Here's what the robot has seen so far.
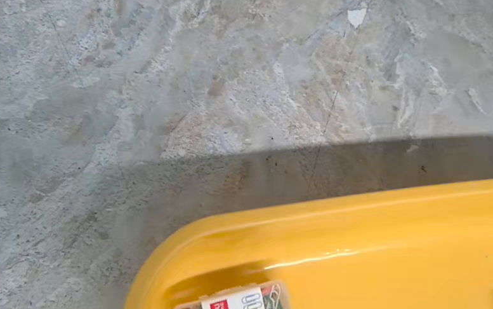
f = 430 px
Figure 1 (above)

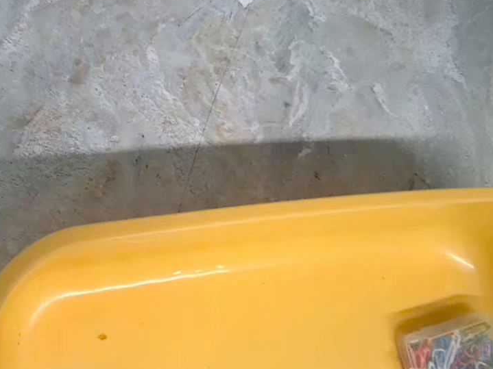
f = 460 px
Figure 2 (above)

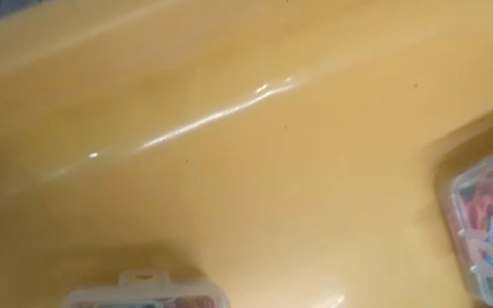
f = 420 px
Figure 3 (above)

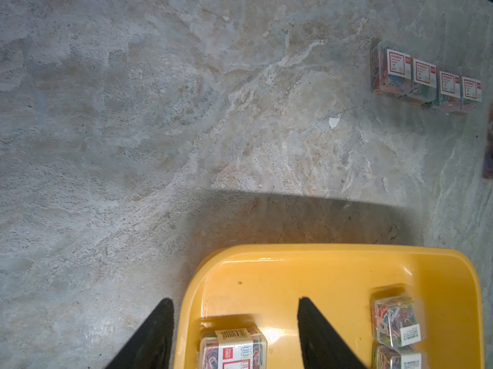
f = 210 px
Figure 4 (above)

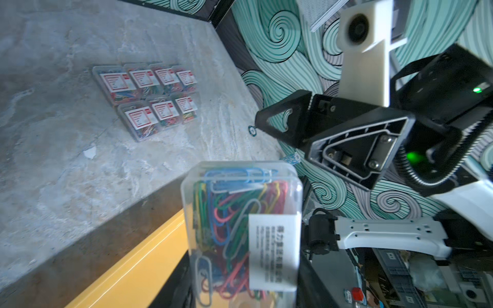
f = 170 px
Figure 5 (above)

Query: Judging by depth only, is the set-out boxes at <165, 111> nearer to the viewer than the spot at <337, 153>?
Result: no
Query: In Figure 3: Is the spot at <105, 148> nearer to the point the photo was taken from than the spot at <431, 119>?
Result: yes
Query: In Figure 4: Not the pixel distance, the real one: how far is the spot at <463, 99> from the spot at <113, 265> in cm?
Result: 56
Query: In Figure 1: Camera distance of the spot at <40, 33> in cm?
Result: 29
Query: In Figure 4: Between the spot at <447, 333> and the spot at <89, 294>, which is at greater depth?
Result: spot at <447, 333>
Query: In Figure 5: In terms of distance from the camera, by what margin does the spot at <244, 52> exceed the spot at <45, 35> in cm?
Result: 39
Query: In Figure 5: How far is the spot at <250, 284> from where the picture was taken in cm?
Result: 7
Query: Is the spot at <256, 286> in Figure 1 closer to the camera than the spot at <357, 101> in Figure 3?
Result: no
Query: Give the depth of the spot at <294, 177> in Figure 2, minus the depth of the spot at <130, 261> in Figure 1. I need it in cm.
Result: 6
